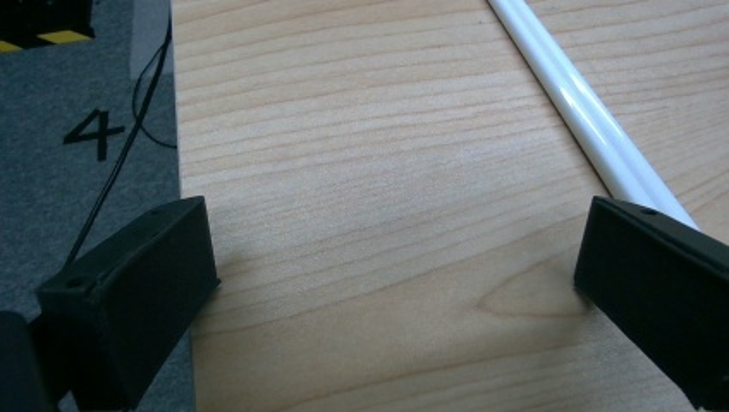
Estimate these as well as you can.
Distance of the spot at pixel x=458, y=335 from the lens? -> 9.1 cm
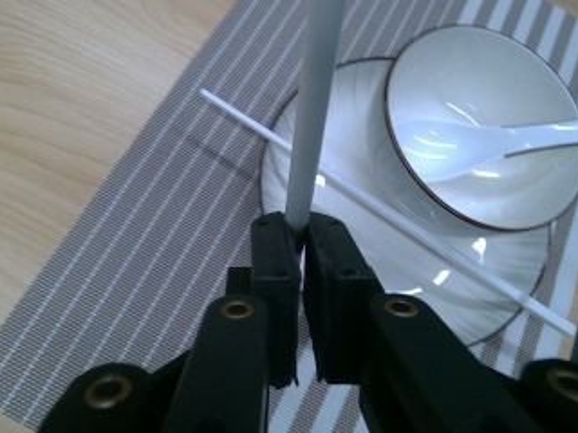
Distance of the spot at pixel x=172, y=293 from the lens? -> 22.0 cm
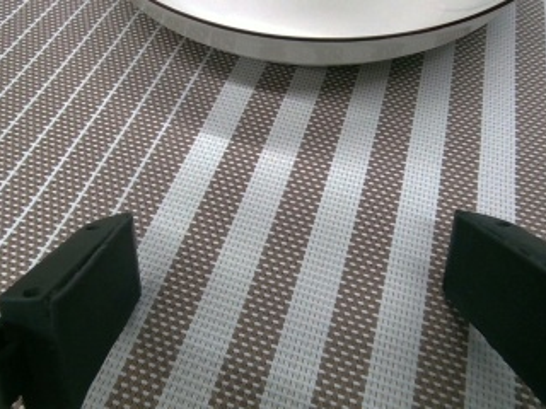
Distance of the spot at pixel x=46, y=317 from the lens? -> 5.4 cm
